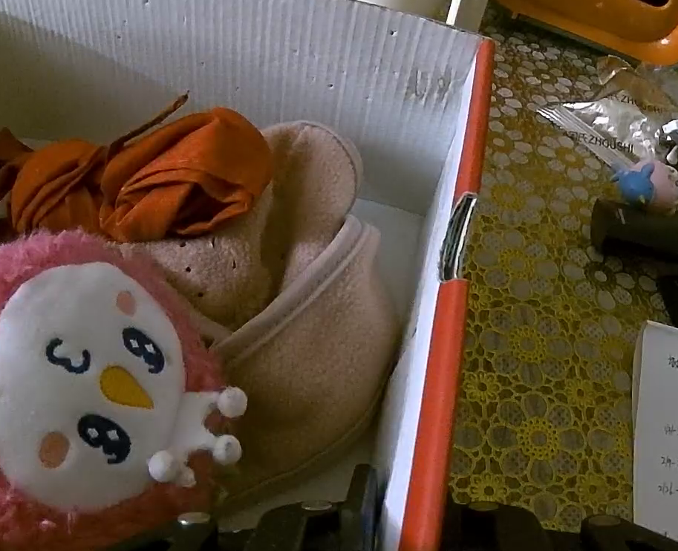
**Question:** How far into the scene is the red box located at (437, 372), counting from the camera in mm?
**Answer:** about 103mm

**Question:** does the spot at (467, 498) sit closer to the lens than the spot at (661, 183) does
**Answer:** yes

**Question:** is the spot at (270, 373) nearer to camera compared to the spot at (165, 381)
**Answer:** no

**Question:** How far into the scene is the spot at (160, 233), counting from the camera in mm?
**Answer:** about 178mm

**Question:** For this image, determine the depth of the spot at (54, 1). Report lengths in mm.
**Answer:** about 210mm

**Question:** Depth to the spot at (590, 373), please. Report lengths in mm.
**Answer:** about 238mm

